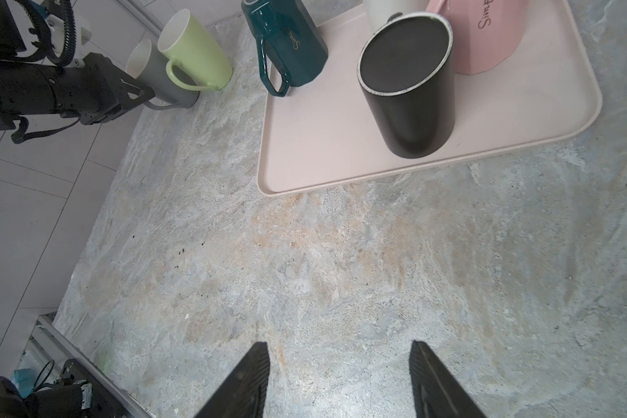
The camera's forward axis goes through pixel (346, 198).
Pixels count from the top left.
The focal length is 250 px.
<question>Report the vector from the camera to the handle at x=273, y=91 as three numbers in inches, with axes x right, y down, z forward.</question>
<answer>(-4.1, -7.1, 15.5)</answer>
